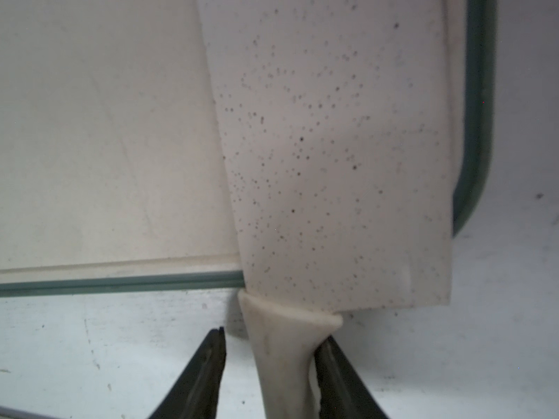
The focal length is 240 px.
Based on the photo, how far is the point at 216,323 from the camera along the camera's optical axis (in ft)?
0.33

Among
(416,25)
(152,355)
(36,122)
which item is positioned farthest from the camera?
(152,355)

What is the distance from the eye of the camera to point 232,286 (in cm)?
9.6

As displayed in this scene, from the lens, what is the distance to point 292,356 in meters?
0.08

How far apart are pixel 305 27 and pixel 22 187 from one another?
125mm

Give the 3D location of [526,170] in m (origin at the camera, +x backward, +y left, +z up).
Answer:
(-0.078, -0.075, 0.011)

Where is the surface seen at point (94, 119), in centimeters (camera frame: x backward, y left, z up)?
(-8.3, 7.0, 3.2)

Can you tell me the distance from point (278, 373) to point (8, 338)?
14.7 cm

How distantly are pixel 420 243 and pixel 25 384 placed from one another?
20.6 centimetres

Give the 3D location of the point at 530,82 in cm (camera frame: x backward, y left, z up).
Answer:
(-7.3, -7.1, 3.4)

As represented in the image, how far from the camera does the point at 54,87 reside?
82mm

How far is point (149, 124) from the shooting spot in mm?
81

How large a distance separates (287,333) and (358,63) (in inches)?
3.13

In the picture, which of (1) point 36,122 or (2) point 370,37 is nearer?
(2) point 370,37

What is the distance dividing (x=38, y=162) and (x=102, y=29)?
0.06 metres

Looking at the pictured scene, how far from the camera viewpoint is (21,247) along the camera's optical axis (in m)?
0.10

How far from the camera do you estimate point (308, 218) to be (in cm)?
7.5

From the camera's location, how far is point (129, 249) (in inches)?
3.70

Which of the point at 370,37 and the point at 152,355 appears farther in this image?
the point at 152,355

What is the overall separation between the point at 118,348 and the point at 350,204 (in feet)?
0.41

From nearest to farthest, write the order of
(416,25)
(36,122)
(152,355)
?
(416,25) < (36,122) < (152,355)

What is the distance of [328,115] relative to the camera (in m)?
0.07

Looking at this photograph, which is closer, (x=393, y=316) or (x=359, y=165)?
(x=359, y=165)
